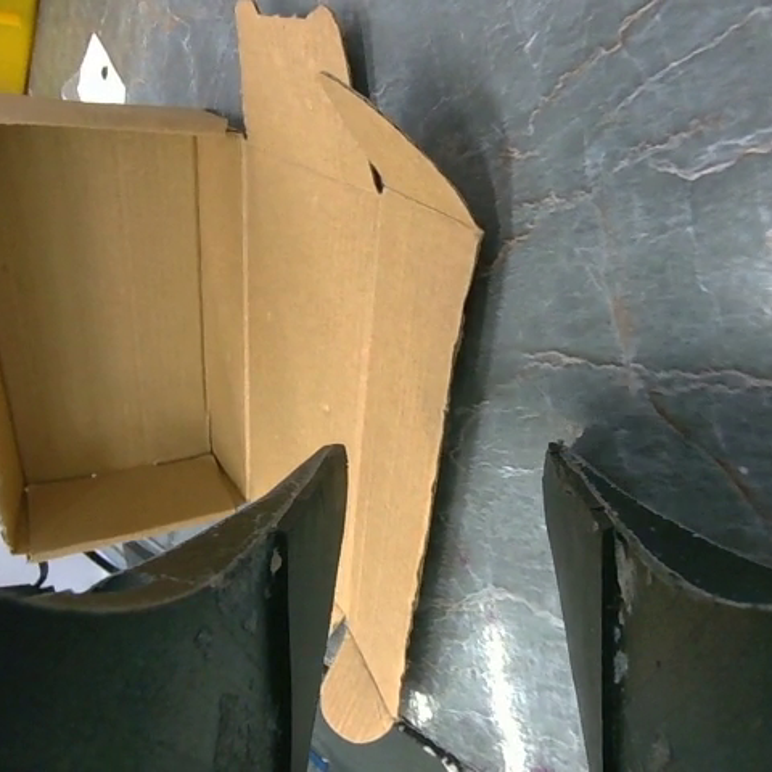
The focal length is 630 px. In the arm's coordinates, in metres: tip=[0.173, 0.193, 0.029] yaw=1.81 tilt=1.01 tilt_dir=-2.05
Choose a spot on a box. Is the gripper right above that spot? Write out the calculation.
Box: pixel (197, 304)
Spot straight below the gripper: (511, 440)
Error right in the image ~ -0.183 m
Error up in the image ~ 0.016 m
Image right, in the arm's axes = (cos(yaw), sin(yaw)) = (cos(1.81), sin(1.81)) = (-0.237, 0.972)
Image up, in the arm's axes = (-sin(yaw), cos(yaw)) = (-0.972, -0.237)
Move = error right * image right + error up * image up = -0.183 * (-0.237, 0.972) + 0.016 * (-0.972, -0.237) = (0.028, -0.182) m
Goal = tip + move = (0.173, 0.193) + (0.028, -0.182) = (0.201, 0.011) m
Length of the move = sqrt(0.028**2 + (-0.182)**2) = 0.184 m
Lined up (within 0.02 m)? 0.184 >= 0.02, so no
